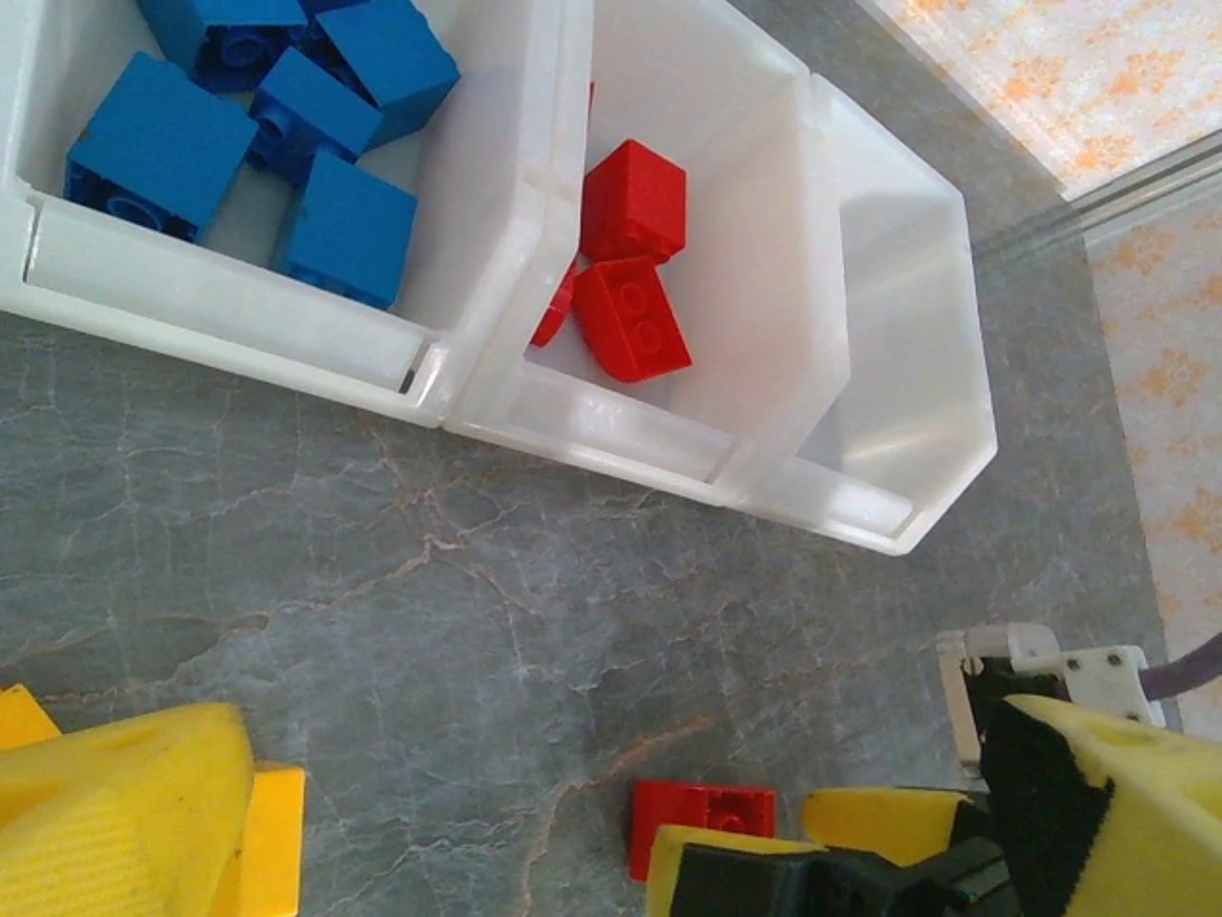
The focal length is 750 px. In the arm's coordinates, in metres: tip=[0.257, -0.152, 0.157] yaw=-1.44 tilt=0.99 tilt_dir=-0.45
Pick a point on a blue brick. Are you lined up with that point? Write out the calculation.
Blue brick: pixel (155, 161)
Where the gripper would land if lowered straight down: (270, 726)
Error right in the image ~ -0.055 m
Error up in the image ~ 0.135 m
Image right, in the arm's axes = (cos(yaw), sin(yaw)) = (cos(-1.44), sin(-1.44)) = (0.130, -0.991)
Image up, in the arm's axes = (-sin(yaw), cos(yaw)) = (0.991, 0.130)
Move = error right * image right + error up * image up = -0.055 * (0.130, -0.991) + 0.135 * (0.991, 0.130) = (0.127, 0.072) m
New position = tip + move = (0.257, -0.152) + (0.127, 0.072) = (0.384, -0.080) m
Length of the move = sqrt(0.127**2 + 0.072**2) = 0.146 m
Lined up (within 0.02 m)? 0.146 >= 0.02, so no
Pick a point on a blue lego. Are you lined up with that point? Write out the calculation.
Blue lego: pixel (226, 42)
Where the gripper would land if lowered straight down: (270, 726)
Error right in the image ~ -0.044 m
Error up in the image ~ 0.187 m
Image right, in the arm's axes = (cos(yaw), sin(yaw)) = (cos(-1.44), sin(-1.44)) = (0.130, -0.991)
Image up, in the arm's axes = (-sin(yaw), cos(yaw)) = (0.991, 0.130)
Move = error right * image right + error up * image up = -0.044 * (0.130, -0.991) + 0.187 * (0.991, 0.130) = (0.180, 0.068) m
New position = tip + move = (0.257, -0.152) + (0.180, 0.068) = (0.437, -0.084) m
Length of the move = sqrt(0.180**2 + 0.068**2) = 0.192 m
Lined up (within 0.02 m)? 0.192 >= 0.02, so no
